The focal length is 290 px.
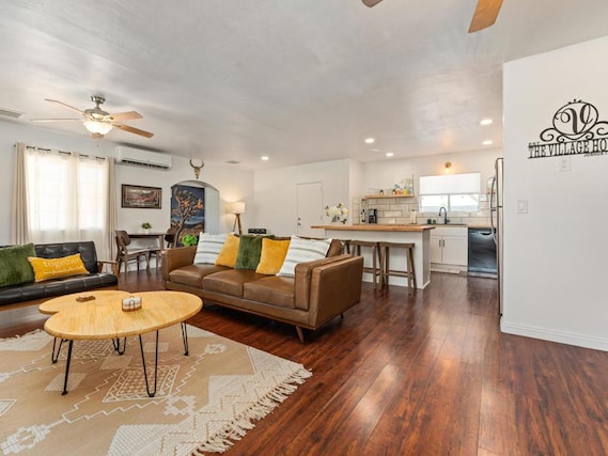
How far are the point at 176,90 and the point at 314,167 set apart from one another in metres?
4.71

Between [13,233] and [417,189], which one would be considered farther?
[417,189]

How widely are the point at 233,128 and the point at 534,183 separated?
394 centimetres

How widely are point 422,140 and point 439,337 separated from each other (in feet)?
12.8

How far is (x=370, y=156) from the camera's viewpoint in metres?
6.84

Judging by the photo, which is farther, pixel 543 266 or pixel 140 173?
pixel 140 173

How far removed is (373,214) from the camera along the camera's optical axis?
745cm

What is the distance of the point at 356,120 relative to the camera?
14.2ft

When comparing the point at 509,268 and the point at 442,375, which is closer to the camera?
the point at 442,375

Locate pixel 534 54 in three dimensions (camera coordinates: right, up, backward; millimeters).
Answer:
(2022, 1523, -2687)

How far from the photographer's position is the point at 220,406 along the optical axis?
5.40 feet

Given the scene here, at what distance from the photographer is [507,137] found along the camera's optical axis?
111 inches

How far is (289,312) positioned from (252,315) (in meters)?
0.80

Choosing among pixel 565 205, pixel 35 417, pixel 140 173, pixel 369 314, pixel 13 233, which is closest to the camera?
pixel 35 417

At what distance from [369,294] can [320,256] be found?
1540 millimetres

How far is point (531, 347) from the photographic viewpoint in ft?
8.25

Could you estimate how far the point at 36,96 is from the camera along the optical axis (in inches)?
129

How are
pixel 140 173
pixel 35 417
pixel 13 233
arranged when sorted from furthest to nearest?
1. pixel 140 173
2. pixel 13 233
3. pixel 35 417

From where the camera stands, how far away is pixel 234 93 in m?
3.34

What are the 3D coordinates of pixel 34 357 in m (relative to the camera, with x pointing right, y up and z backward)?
(-2.04, -0.98, -2.13)

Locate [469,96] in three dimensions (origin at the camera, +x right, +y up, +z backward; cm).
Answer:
(194, 155, -355)

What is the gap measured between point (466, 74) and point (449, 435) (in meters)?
3.10

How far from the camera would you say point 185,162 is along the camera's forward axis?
6.83 m
